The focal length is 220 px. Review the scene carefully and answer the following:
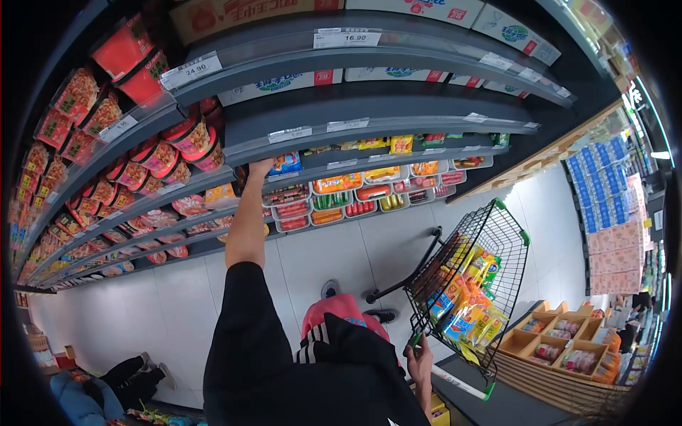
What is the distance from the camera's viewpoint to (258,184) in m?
0.50

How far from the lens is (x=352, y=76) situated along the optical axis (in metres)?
0.51

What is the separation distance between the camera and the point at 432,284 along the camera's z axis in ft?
2.84

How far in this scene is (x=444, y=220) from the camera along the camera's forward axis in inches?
62.91

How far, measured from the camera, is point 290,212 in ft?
3.70

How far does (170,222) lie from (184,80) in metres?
0.71

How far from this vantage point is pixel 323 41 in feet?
0.76

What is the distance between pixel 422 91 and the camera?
59.4 cm

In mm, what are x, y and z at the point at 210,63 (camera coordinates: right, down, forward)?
(-186, -223, 201)

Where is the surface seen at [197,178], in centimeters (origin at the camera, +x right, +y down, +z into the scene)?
(-41.2, -12.5, 50.8)

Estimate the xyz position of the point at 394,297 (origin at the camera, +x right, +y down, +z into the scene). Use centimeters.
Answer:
(34.7, 51.0, 142.7)

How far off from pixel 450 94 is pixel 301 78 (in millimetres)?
508

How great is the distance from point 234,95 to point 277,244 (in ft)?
3.70

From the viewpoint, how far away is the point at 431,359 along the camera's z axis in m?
0.50

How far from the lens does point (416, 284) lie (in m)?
1.06
